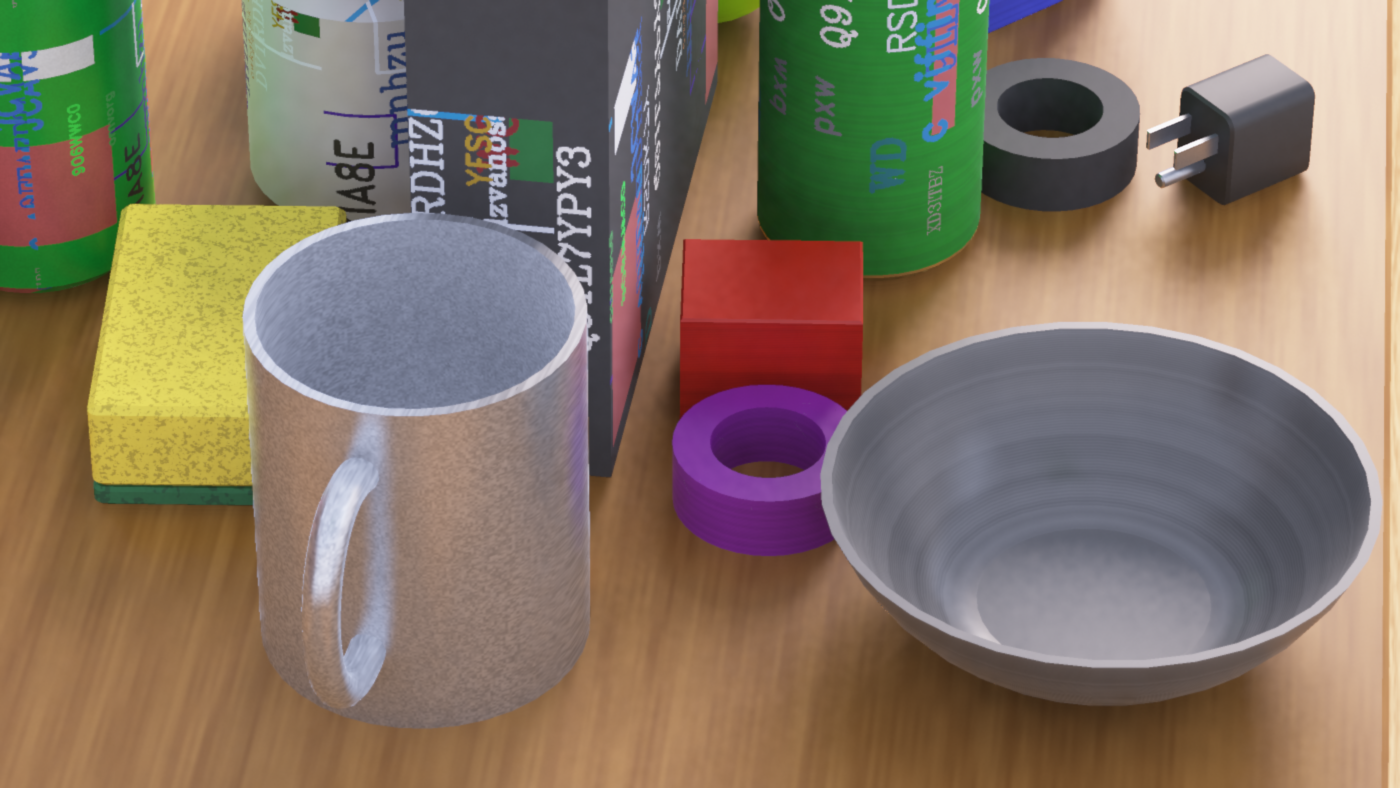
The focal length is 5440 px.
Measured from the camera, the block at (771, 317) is 1.51 m away.
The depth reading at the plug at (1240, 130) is 1.60 m.
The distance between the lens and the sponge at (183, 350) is 1.50 m.
